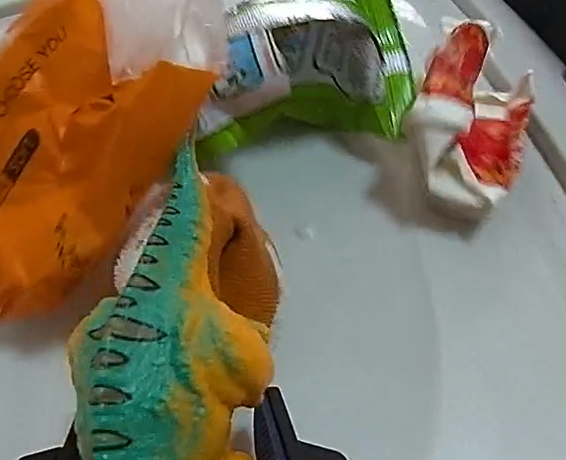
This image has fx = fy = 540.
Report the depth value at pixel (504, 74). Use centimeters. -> 23 centimeters
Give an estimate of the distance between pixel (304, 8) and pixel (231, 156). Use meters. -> 0.06 meters
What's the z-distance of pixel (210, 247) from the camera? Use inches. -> 4 inches
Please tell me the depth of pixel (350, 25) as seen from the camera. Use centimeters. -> 18 centimeters
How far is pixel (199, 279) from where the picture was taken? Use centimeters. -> 10 centimeters
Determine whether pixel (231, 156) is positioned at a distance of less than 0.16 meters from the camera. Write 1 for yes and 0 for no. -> 0
